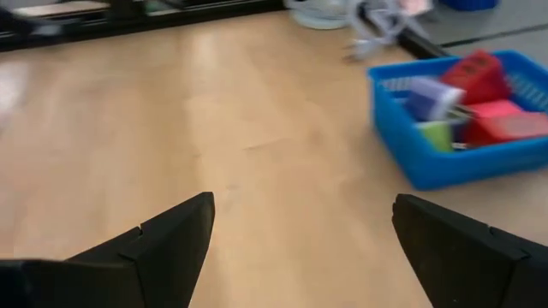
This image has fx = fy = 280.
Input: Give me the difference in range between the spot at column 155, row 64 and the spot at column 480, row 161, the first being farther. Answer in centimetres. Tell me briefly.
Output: By about 18.2cm.
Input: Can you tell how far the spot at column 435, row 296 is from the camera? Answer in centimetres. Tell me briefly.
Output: Looks like 8.1cm.
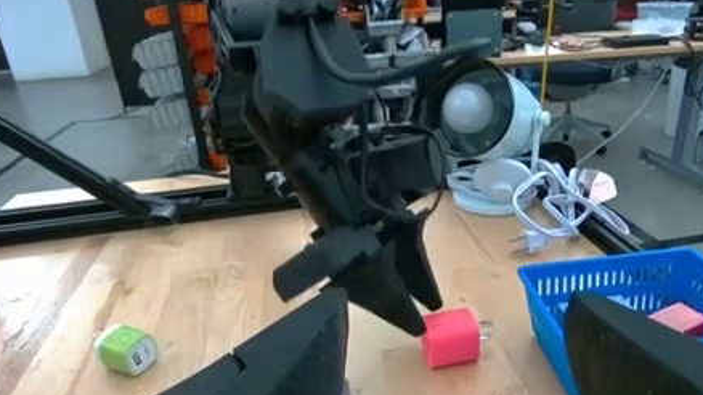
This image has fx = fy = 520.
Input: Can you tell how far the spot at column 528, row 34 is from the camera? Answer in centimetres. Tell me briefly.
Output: Looks like 264.9cm.
